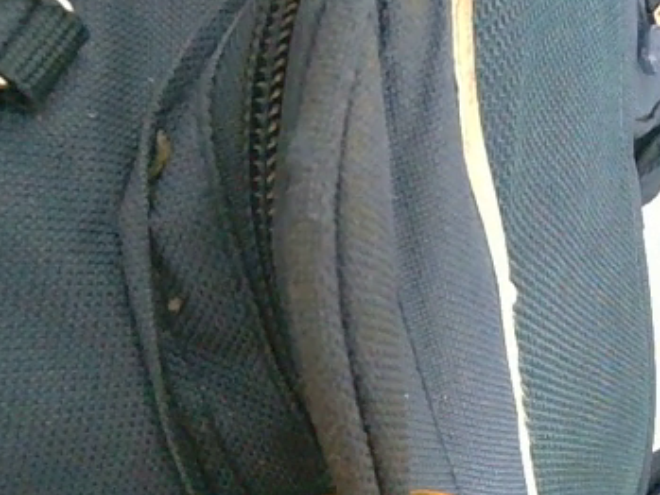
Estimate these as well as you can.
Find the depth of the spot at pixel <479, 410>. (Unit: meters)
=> 0.116 meters
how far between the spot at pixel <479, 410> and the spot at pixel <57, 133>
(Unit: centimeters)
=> 7.4 centimeters
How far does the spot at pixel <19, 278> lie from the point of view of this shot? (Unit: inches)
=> 3.5 inches
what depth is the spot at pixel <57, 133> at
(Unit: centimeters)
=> 9.3 centimeters
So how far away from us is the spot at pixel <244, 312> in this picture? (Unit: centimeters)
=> 9.2 centimeters
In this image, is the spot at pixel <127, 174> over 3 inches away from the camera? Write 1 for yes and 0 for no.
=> 1
